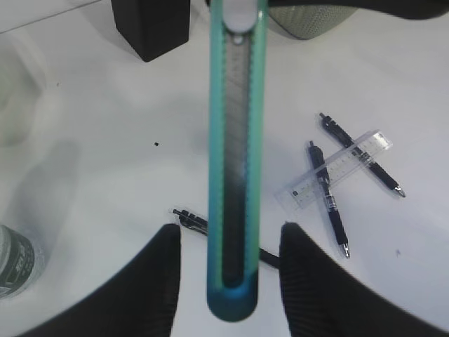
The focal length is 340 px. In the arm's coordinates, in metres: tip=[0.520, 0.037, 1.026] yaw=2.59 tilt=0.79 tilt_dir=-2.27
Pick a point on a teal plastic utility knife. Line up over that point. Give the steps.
Teal plastic utility knife: pixel (239, 20)
Spot straight below the gripper: (231, 248)
Error right in the image: about -0.006 m (as if seen from straight overhead; perspective puts the point's pixel right of the landing spot)
Error up in the image: about 0.052 m
Image right, in the arm's axes = (cos(yaw), sin(yaw)) = (cos(2.59), sin(2.59)) = (-0.852, 0.524)
Image up, in the arm's axes = (-sin(yaw), cos(yaw)) = (-0.524, -0.852)
Move = error right * image right + error up * image up = -0.006 * (-0.852, 0.524) + 0.052 * (-0.524, -0.852) = (-0.022, -0.047) m
Goal = tip + move = (0.520, 0.037) + (-0.022, -0.047) = (0.498, -0.010) m
Length of the move = sqrt((-0.022)^2 + (-0.047)^2) = 0.052 m
Lined up to begin with (within 0.02 m)? 0.052 >= 0.02, so no
